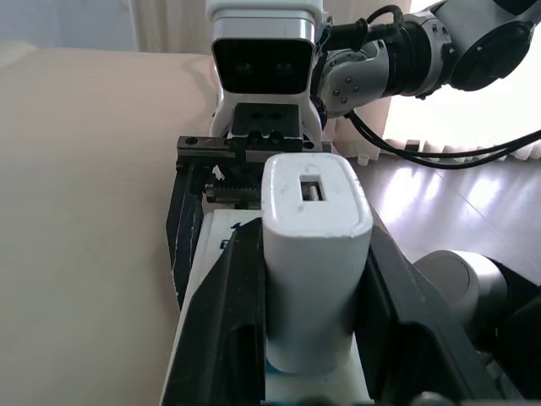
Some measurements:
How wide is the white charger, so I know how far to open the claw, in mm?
20 millimeters

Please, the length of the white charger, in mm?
55 millimeters

